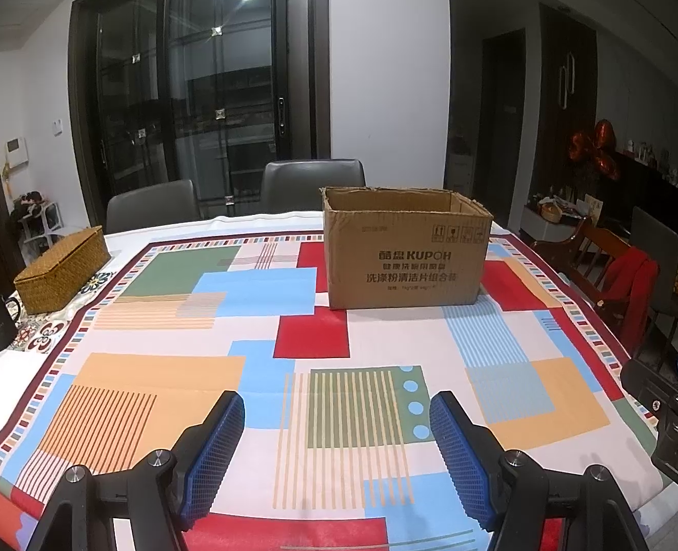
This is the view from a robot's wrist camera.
which is deeper the colourful patterned tablecloth seen at <187, 375> or the spot at pixel <511, 277>
spot at pixel <511, 277>
I need to know which of the open brown cardboard box seen at <404, 252> and the spot at pixel <293, 174> is farther from the camera.
spot at pixel <293, 174>
Where along the depth axis is the spot at pixel <246, 57>, counting from the camera in millimetres? Leave out the unit.
1316
In the actual world, the colourful patterned tablecloth seen at <187, 375> is how far from the spot at pixel <293, 174> in millimetres? Leave out the unit.
904
Of the spot at pixel <143, 241> and the spot at pixel <365, 149>, which has the smaller depth?
spot at pixel <143, 241>
Check if the spot at pixel <502, 67> is closer to camera than the spot at pixel <313, 152>. Reply YES or NO.
NO
